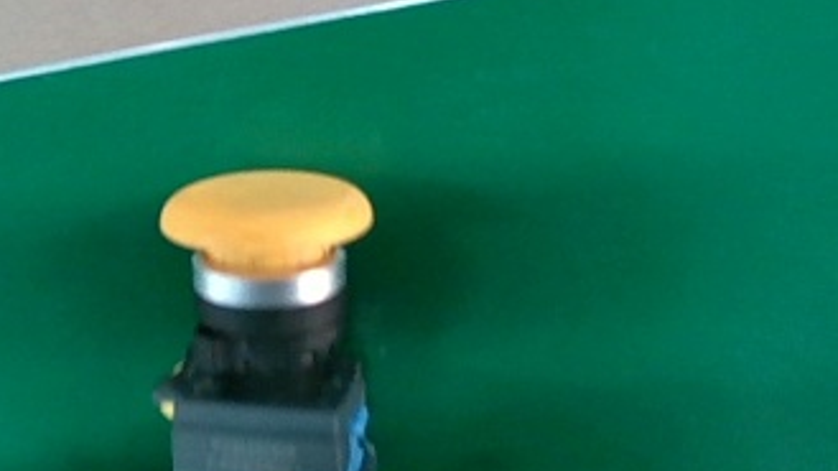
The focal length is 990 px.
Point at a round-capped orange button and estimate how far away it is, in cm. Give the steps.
Position in the image: (263, 383)
Edges: (159, 386), (365, 386)
Span in the image = 365 - 159 = 206 px
Real span ≈ 3.7 cm
Distance = focal length * real span / span in the image = 990 * 3.7 / 206 = 17.8 cm
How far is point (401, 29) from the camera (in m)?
0.189
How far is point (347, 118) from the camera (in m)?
0.193
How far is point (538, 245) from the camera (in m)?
0.192
